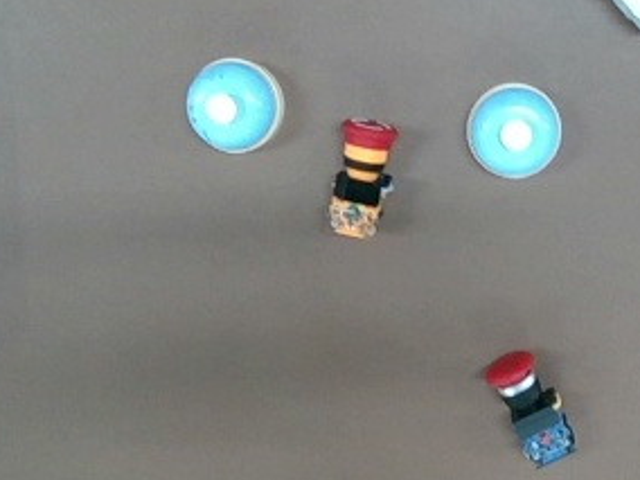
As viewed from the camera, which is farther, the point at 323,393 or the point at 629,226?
the point at 323,393

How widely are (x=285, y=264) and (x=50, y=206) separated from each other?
0.175 meters

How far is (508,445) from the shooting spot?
0.635 meters

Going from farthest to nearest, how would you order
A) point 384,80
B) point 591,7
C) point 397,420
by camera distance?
point 397,420
point 384,80
point 591,7

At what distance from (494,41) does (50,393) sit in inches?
16.60

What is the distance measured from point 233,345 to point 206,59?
0.679 feet

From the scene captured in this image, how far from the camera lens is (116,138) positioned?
2.127 feet

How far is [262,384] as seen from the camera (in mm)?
663

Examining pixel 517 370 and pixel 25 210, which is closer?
pixel 517 370

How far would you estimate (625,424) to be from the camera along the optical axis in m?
0.615

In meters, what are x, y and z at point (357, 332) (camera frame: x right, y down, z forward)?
(0.029, 0.067, 0.641)

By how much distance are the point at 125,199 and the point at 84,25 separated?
4.84 inches

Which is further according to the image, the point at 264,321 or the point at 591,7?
the point at 264,321

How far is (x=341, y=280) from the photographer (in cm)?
63.6

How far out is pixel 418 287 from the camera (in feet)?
2.054

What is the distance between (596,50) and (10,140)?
16.46 inches

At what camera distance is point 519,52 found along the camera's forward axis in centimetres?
58.1

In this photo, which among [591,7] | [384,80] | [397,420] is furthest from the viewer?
[397,420]

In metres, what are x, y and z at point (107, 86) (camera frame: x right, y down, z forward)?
(-0.146, -0.107, 0.642)

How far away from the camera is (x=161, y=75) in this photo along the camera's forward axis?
63.3cm

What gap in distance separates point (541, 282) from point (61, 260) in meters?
0.350

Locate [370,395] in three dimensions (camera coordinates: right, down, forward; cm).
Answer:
(3.9, 11.5, 64.9)

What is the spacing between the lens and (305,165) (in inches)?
24.63
